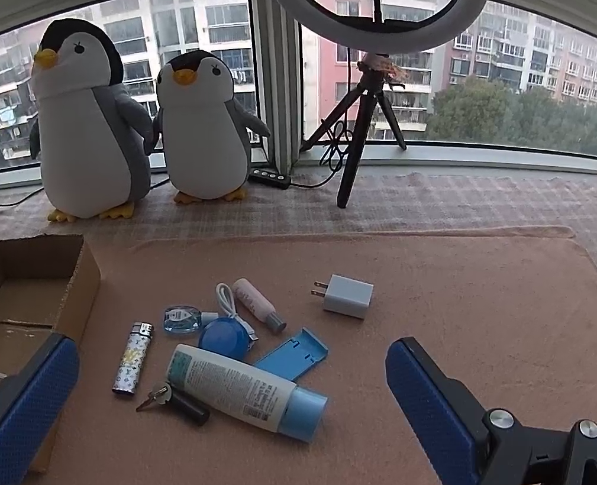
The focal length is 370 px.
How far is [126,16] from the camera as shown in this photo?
0.432 meters

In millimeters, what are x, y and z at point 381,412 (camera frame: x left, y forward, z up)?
(-79, 296, -149)

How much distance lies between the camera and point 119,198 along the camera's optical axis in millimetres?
483

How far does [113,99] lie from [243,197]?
23.5cm

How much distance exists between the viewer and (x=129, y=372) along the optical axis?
0.300 metres

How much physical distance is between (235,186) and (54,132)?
27.4cm

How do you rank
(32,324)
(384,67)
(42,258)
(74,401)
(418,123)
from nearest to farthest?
(74,401), (32,324), (42,258), (384,67), (418,123)

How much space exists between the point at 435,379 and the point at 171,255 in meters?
0.397

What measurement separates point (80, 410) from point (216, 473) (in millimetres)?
142

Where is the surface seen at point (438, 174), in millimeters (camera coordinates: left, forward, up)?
(-246, 598, 115)

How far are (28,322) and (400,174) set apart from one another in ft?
1.919

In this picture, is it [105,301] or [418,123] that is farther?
[418,123]

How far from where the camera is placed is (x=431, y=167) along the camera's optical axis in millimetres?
614

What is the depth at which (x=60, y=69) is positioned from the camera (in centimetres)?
35.8

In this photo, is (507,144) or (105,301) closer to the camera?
(105,301)

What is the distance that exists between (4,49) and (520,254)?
2.927 feet

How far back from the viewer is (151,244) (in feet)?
1.466

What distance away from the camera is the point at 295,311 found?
0.379m

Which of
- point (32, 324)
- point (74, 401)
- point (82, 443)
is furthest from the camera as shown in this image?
point (32, 324)

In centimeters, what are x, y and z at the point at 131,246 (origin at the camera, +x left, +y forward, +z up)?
(21.7, 44.2, -0.7)

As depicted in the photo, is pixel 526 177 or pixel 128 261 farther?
pixel 526 177

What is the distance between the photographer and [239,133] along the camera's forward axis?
0.477m

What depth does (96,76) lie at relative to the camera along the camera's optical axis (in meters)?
0.392
